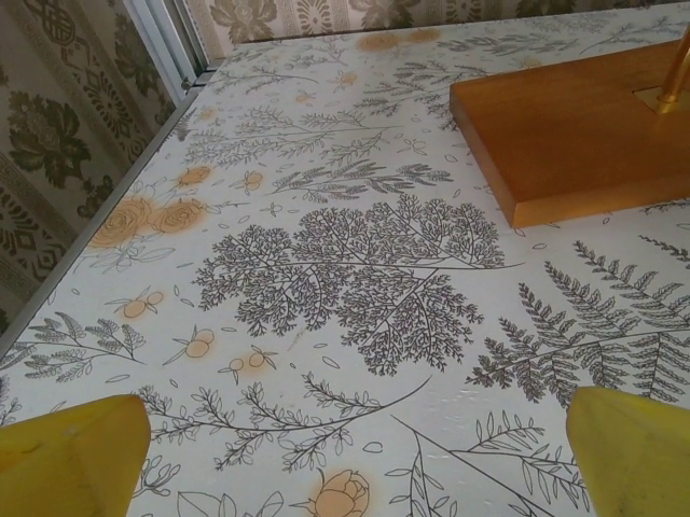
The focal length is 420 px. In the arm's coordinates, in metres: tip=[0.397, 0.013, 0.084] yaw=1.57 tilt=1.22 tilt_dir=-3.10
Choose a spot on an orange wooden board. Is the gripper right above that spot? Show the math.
Orange wooden board: at (582, 139)
Going straight down, the gripper lands at: (383, 494)
Offset right in the picture: about 0.118 m
Offset up in the picture: about 0.156 m
Picture right, in the arm's axes = (cos(yaw), sin(yaw)) = (cos(1.57), sin(1.57)) = (0.001, 1.000)
Picture up, in the arm's axes = (-sin(yaw), cos(yaw)) = (-1.000, 0.001)
Move = offset right * picture right + offset up * picture up = 0.118 * (0.001, 1.000) + 0.156 * (-1.000, 0.001) = (-0.156, 0.118) m
Target = tip + move = (0.397, 0.013) + (-0.156, 0.118) = (0.241, 0.131) m
Length of the move = sqrt((-0.156)^2 + 0.118^2) = 0.196 m
Lined up (within 0.02 m)? 0.196 >= 0.02, so no
